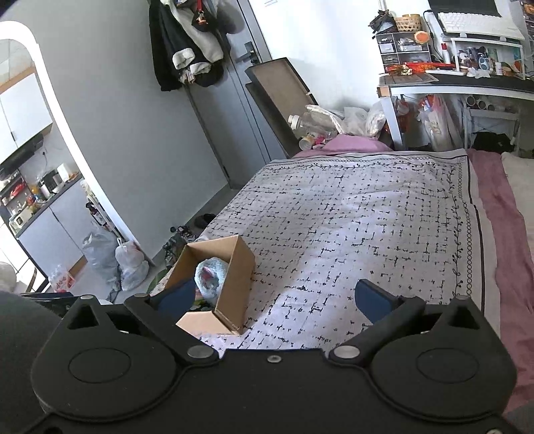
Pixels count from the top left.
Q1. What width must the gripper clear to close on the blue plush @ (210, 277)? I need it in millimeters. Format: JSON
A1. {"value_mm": 58}

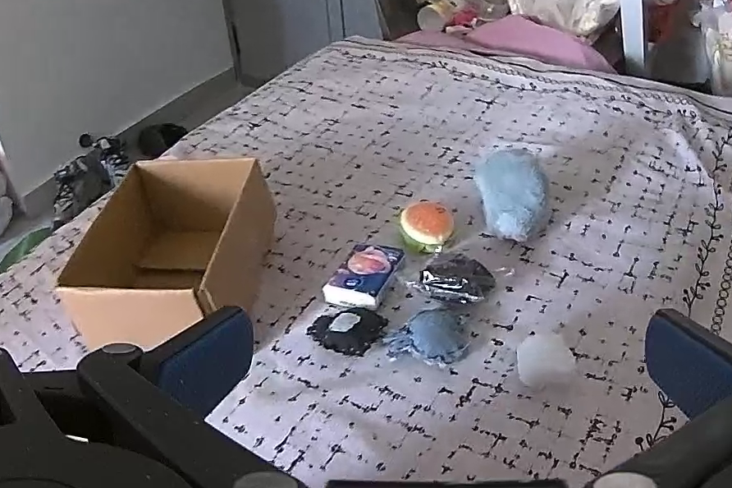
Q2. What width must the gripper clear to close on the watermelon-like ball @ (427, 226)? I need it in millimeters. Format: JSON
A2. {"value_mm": 54}

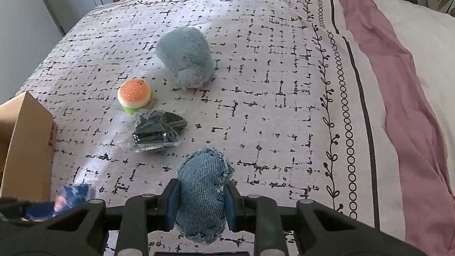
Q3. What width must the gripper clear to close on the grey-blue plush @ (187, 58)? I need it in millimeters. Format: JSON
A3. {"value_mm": 65}

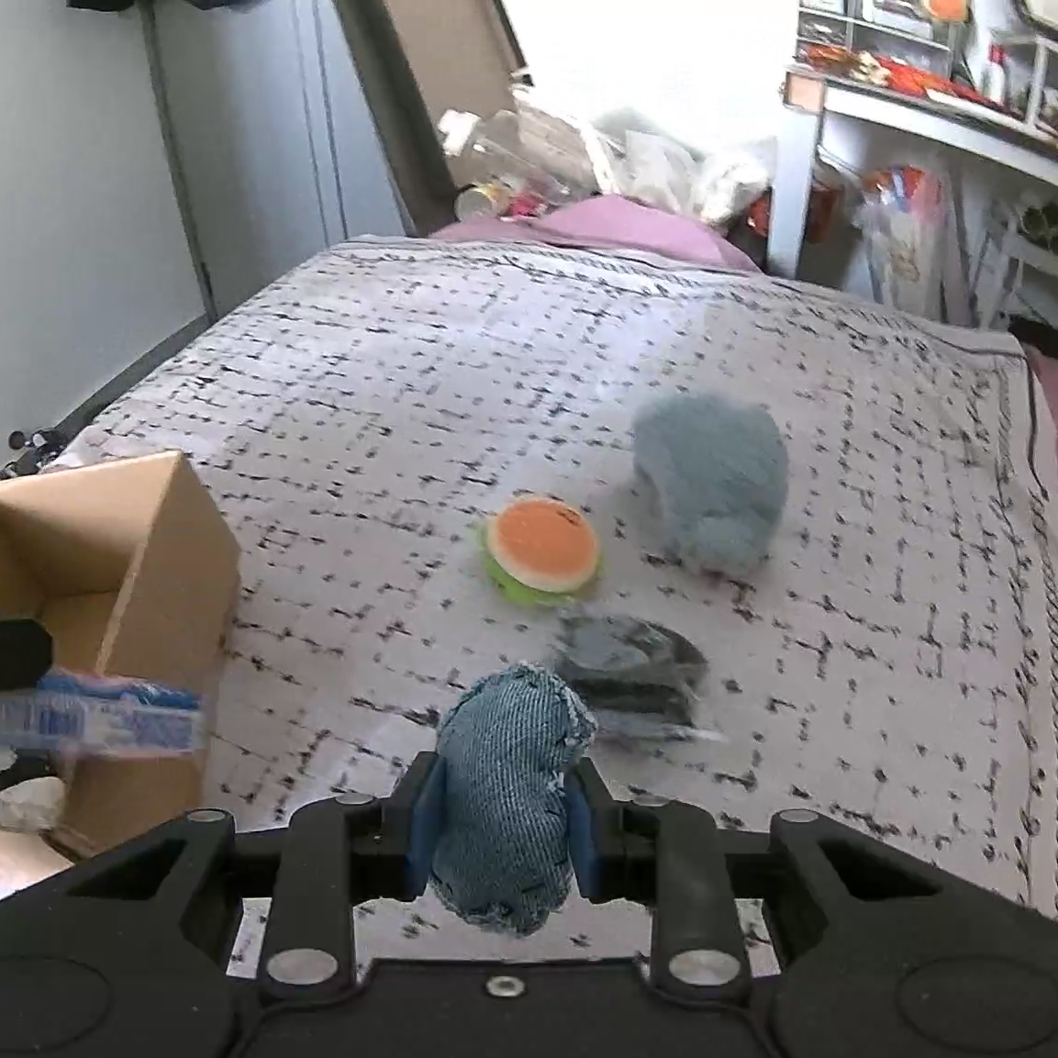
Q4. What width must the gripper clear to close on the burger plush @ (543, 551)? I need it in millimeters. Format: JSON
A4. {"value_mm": 54}

